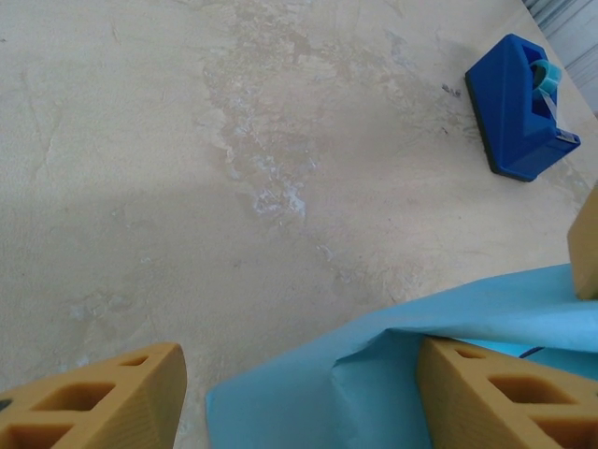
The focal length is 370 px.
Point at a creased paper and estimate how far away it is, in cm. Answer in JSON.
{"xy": [374, 393], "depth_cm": 9.4}
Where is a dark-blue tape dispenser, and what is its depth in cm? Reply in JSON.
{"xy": [519, 108], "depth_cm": 38.3}
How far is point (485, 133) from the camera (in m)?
0.414
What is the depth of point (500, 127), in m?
0.398
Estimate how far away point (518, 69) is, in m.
0.390
